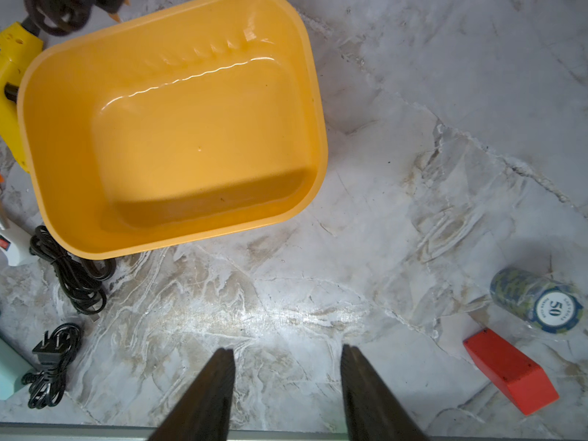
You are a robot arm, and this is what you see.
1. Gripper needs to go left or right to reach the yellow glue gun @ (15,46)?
I'd say left.
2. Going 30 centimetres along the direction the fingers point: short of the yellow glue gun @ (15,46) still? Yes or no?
No.
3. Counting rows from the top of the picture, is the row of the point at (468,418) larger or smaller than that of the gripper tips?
The row number is larger for the point at (468,418).
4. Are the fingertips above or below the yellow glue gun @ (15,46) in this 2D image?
In the 2D image, the fingertips are below the yellow glue gun @ (15,46).
